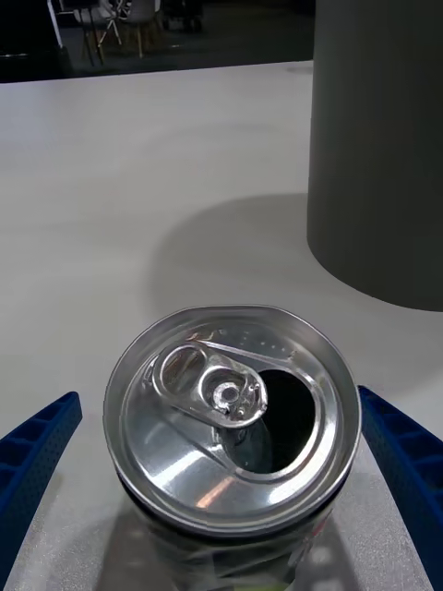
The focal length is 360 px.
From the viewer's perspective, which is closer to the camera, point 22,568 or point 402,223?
point 22,568

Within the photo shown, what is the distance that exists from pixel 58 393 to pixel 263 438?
0.508 ft

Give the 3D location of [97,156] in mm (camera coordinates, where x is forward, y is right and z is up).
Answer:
(426, -145, 166)

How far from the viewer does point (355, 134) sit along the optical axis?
0.614 ft

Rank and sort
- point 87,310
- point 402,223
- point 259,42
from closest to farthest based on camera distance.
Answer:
point 402,223 → point 87,310 → point 259,42

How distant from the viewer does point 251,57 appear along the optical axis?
3.248 meters

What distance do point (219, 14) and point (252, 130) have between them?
5.084 meters

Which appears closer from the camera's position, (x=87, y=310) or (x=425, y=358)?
(x=425, y=358)

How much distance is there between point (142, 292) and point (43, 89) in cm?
62.8

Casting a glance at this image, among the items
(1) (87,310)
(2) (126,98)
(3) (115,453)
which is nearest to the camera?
(3) (115,453)

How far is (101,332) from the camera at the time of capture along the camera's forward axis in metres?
0.223

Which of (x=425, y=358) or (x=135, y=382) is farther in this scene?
(x=425, y=358)

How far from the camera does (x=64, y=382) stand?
0.198 m

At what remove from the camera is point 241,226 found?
0.305m

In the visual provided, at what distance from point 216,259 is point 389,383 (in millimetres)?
144

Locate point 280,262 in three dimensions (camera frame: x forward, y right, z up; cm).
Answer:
(26.8, 4.4, 2.6)

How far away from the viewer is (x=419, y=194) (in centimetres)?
18.2

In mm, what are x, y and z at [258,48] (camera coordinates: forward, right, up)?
(3425, 369, 2373)

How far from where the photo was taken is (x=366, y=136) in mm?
183

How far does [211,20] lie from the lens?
4.192m

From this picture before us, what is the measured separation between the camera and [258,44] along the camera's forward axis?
3517 millimetres

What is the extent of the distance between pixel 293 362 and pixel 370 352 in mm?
143

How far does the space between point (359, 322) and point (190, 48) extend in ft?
13.748
